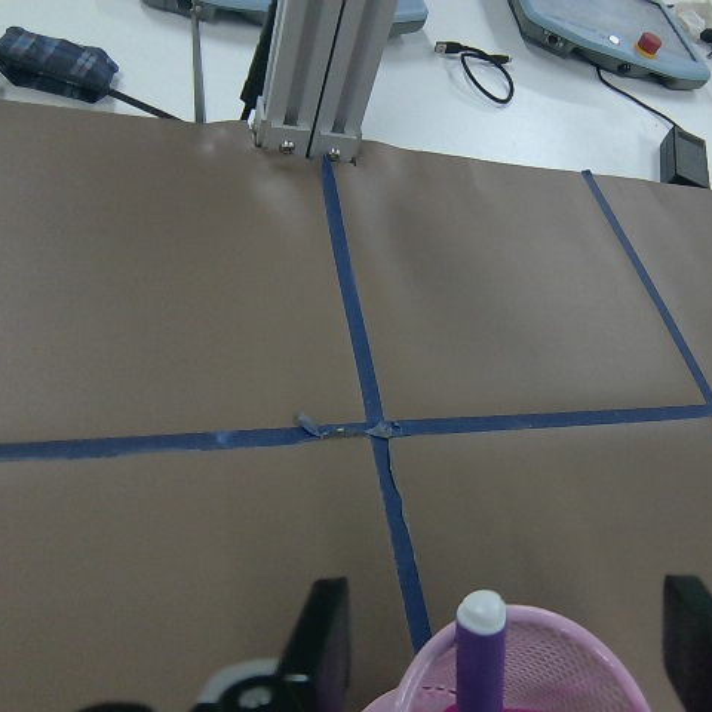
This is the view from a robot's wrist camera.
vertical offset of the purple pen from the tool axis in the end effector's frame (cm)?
The up/down offset of the purple pen from the tool axis, in the end effector's frame, is 2.2 cm down.
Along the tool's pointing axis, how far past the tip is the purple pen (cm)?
The forward distance from the fingertips along the approach axis to the purple pen is 3.9 cm.
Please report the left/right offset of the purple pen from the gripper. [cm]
Lining my fingers up with the purple pen takes a sideways move of 0.4 cm left.
